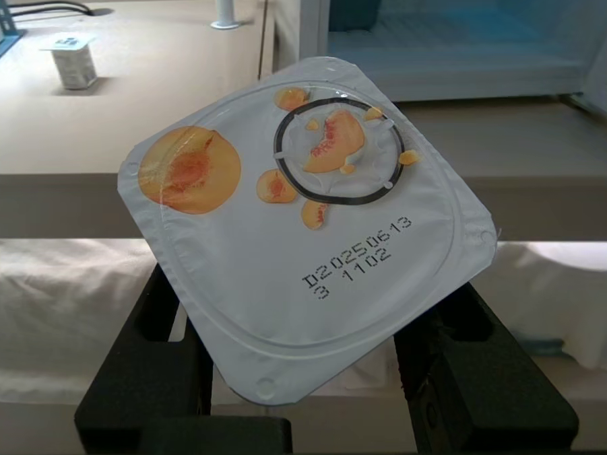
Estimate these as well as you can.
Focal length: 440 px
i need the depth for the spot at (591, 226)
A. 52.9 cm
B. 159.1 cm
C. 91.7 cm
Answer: A
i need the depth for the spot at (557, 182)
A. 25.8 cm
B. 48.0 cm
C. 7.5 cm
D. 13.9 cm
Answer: B
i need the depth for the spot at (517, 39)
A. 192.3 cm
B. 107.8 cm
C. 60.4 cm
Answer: C
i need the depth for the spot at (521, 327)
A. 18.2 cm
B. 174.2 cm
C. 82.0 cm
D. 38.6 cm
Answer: C
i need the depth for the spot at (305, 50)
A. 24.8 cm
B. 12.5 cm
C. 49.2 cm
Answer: C
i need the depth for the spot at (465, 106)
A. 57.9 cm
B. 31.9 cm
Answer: A
